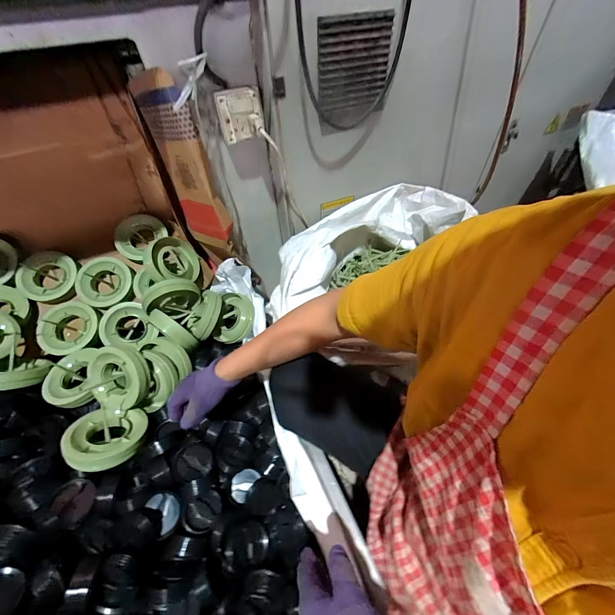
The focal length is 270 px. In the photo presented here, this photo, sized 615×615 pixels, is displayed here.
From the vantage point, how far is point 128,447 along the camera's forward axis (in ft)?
1.684

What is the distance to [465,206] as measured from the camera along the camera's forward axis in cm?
71.8

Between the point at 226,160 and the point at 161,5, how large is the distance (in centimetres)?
24.6

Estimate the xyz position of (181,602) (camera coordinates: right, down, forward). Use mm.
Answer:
(-192, 450, 414)

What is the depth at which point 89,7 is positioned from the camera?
35.5 centimetres

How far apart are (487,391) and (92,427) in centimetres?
68.2

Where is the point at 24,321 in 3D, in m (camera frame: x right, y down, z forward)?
(-0.689, 0.033, 0.663)

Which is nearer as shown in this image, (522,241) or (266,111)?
(522,241)

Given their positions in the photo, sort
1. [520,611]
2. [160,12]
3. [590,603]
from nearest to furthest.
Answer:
[590,603], [520,611], [160,12]

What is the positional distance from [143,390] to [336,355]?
0.410 meters

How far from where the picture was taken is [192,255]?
739 millimetres

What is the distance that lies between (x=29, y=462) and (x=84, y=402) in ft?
0.466

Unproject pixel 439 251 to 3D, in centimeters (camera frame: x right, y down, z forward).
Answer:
(11.1, -4.8, 22.9)

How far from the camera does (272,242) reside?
0.833 m

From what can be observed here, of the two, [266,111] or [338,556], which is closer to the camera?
[338,556]

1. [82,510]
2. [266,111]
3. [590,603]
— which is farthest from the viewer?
[266,111]

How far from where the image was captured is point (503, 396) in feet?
0.633

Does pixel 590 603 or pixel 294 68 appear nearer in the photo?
pixel 590 603

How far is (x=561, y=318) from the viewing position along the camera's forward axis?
16.1 centimetres

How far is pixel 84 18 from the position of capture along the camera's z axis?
37.1 cm

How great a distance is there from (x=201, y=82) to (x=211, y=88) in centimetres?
1.9

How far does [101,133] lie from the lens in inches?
30.39

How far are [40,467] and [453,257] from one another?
2.319ft
